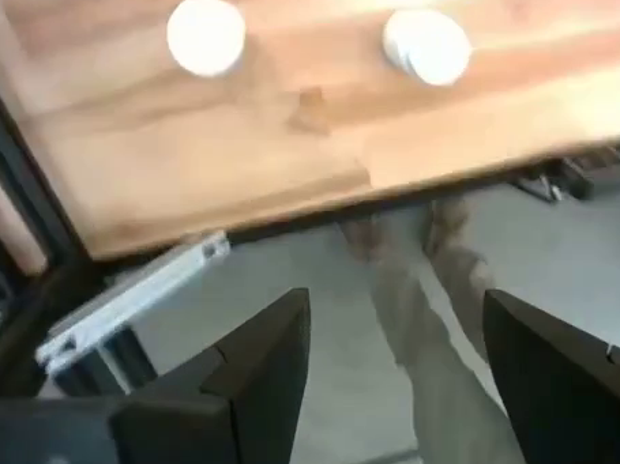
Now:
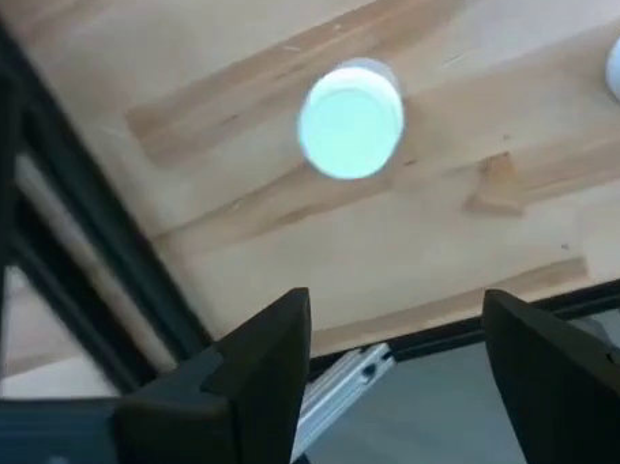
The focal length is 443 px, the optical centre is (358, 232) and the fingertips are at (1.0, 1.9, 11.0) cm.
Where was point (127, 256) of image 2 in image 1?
[0, 139]
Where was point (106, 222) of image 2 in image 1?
out of view
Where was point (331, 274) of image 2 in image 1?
[183, 169]
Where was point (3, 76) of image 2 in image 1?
out of view
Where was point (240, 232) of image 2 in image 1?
[104, 124]
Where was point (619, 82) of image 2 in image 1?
[389, 48]
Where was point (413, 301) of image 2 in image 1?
[245, 196]
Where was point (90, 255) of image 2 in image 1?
out of view
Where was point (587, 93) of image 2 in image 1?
[372, 52]
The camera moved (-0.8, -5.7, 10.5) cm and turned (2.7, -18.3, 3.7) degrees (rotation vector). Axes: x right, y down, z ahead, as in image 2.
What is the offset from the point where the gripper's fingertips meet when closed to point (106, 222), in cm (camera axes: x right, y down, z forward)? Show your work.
Match in image 1: out of view, so can't triangulate
Depth by eye: about 26.4 cm
Right of the camera = (x - centre x) * depth / focal length = (106 - 358) * 26.4 / 443 = -15.0 cm
Down from the camera = (y - centre y) * depth / focal length = (222 - 232) * 26.4 / 443 = -0.6 cm
Offset = (right, down, depth) - fingertips = (-15.0, -0.6, 26.4) - (1.0, 1.9, 11.0) = (-16.0, -2.5, 15.4) cm
Between the fingers? no
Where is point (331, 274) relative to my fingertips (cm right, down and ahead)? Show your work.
Match in image 1: (183, 169)
Lens distortion: small
Corrected for the turn = (183, 169) rotated by (-2.7, 18.3, -3.7) degrees = (330, 200)
Parallax in y = 200 - 274 = -74 px
Pixels from centre = 200 - 232 = -32 px
Depth = (focal length * move down - pixels from centre * move ahead) / parallax = (443 * (-5.7) - (-32) * 10.5) / (-74) = (-2525.1 - (-336)) / (-74) = -2189.1 / (-74) = 29.6 cm
Right of the camera = (x - centre x) * depth / focal length = (331 - 358) * 29.6 / 443 = -1.8 cm
Down from the camera = (y - centre y) * depth / focal length = (274 - 232) * 29.6 / 443 = 2.8 cm
Offset = (right, down, depth) - fingertips = (-1.8, 2.8, 29.6) - (1.0, 1.9, 11.0) = (-2.8, 0.9, 18.6) cm
Between the fingers? no
